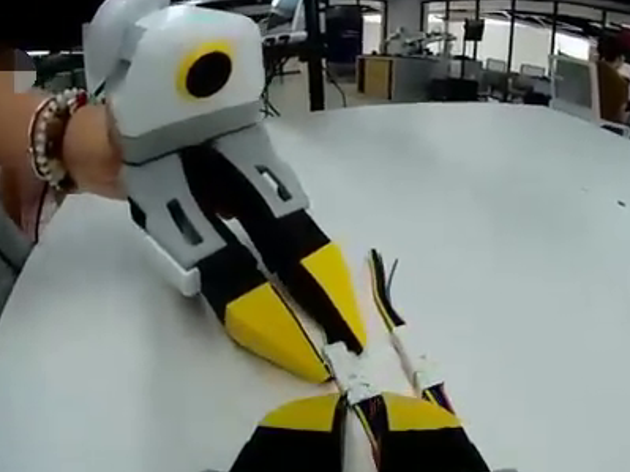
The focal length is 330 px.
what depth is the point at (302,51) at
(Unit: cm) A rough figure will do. approx. 58 centimeters
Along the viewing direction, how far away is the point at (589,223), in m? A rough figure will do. approx. 0.22 meters
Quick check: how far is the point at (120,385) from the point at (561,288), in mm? approx. 256 millimeters
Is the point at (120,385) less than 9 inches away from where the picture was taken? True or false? true
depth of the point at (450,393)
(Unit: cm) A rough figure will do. approx. 12 centimeters
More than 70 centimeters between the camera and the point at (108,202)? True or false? false
